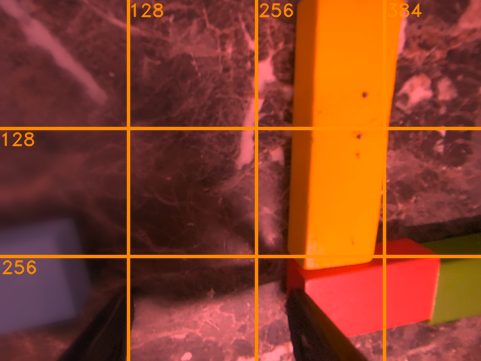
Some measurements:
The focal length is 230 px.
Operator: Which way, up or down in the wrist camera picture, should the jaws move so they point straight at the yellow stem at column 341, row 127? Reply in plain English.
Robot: Per the wrist feed, pointing the jaws at the yellow stem at column 341, row 127 needs a move up.
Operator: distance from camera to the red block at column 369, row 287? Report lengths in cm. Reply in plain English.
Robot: The photo places the red block at column 369, row 287 at a depth of 9 cm.
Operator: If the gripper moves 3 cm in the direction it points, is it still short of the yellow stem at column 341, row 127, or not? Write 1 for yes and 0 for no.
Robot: 0
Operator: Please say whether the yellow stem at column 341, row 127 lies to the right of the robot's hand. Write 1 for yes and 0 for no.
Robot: 1
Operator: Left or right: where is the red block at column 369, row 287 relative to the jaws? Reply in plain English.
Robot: With the gripper as reference, the red block at column 369, row 287 sits to the right.
